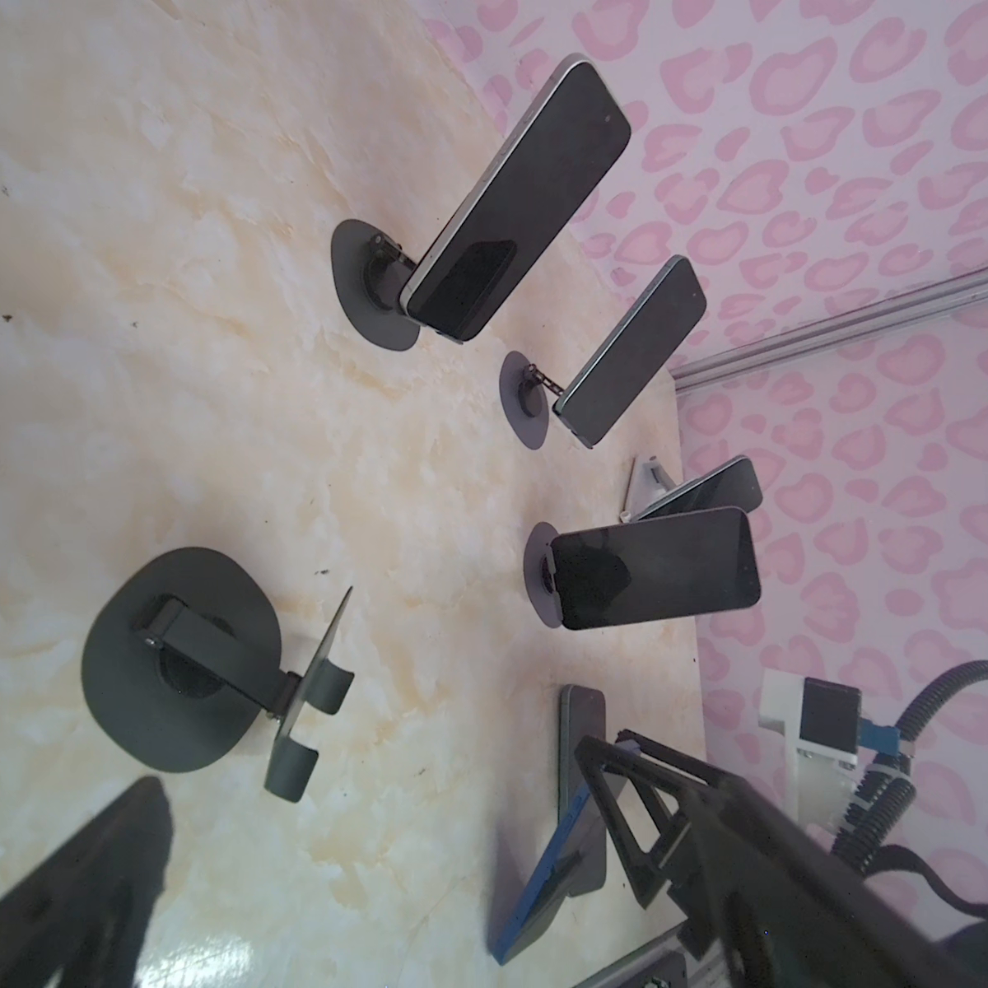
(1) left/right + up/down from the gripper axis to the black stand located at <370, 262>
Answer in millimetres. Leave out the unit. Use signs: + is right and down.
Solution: (-38, -51)
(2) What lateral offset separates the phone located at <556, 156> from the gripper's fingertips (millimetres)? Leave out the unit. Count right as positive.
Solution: +70
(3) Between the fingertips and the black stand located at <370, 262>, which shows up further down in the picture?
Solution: the fingertips
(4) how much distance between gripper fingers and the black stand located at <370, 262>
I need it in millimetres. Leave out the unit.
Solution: 343
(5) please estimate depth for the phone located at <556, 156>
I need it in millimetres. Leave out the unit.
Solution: 293
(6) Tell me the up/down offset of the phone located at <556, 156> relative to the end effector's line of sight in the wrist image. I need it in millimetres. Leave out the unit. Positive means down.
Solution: -106
